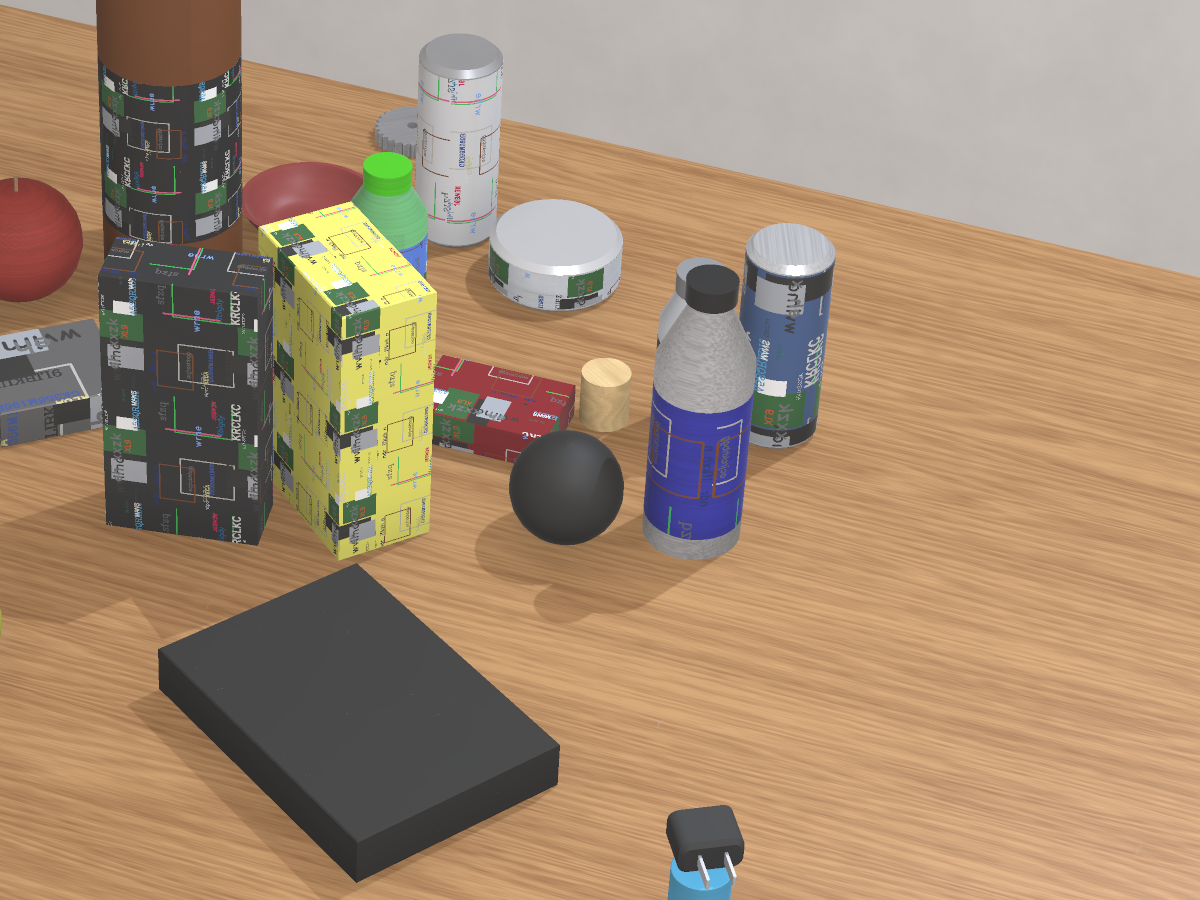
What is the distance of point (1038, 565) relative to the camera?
84.95 inches

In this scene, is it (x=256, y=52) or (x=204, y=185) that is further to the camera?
(x=256, y=52)

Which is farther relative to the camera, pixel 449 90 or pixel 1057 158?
pixel 1057 158

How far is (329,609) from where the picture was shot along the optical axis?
2.044 m

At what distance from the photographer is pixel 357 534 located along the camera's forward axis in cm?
212.1

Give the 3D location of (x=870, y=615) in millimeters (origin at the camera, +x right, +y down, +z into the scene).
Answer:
(155, 95, 2112)

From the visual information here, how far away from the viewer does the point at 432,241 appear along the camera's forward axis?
2386 millimetres

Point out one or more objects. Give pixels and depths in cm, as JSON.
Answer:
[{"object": "charger", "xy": [705, 840], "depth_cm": 170.6}, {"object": "cylinder", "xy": [605, 394], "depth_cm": 222.2}]

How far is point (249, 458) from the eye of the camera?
6.872 feet

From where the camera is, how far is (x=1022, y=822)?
1.980 m

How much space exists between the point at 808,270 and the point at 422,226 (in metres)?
0.258

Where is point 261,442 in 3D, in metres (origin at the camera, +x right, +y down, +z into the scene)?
(-0.192, -0.004, 2.099)

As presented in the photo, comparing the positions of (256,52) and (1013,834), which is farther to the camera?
(256,52)

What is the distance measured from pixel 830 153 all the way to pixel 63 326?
63.7cm

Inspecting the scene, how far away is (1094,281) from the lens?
2398 mm

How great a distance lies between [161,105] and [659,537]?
410mm

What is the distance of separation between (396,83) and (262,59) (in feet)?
0.351

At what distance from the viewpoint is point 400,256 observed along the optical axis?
2.074 m
